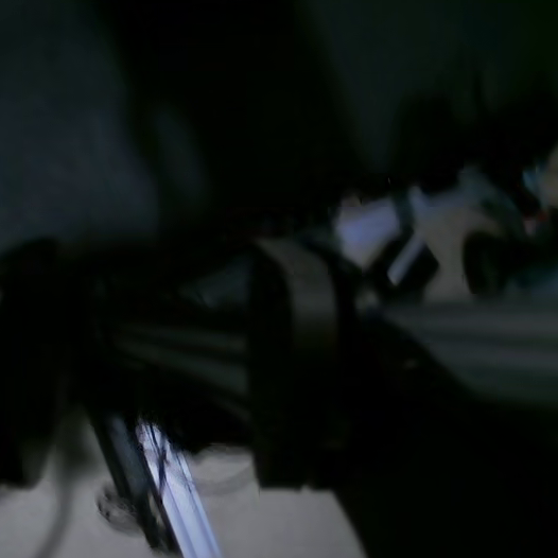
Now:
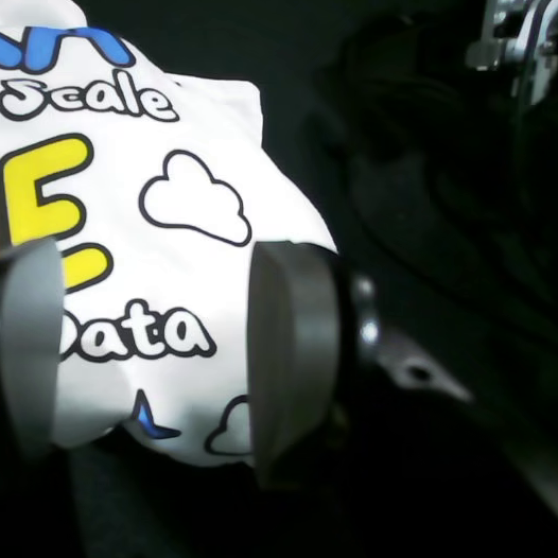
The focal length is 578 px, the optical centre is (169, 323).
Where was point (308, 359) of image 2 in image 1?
moved
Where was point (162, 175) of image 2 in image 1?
out of view
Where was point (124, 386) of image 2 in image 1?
out of view
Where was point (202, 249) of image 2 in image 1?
out of view
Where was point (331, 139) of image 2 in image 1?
out of view
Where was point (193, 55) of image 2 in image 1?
out of view
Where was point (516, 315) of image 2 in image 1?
out of view
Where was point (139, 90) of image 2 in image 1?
out of view
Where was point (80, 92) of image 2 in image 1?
out of view
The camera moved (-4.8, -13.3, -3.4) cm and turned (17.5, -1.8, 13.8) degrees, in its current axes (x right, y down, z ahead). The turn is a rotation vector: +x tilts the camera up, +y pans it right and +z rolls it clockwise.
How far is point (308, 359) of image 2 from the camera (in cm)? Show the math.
Same point in image 1: it moved, so can't triangulate
Estimated depth ≈ 8.4 cm
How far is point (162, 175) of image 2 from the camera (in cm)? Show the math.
Same point in image 1: out of view, so can't triangulate
Estimated depth ≈ 24.8 cm
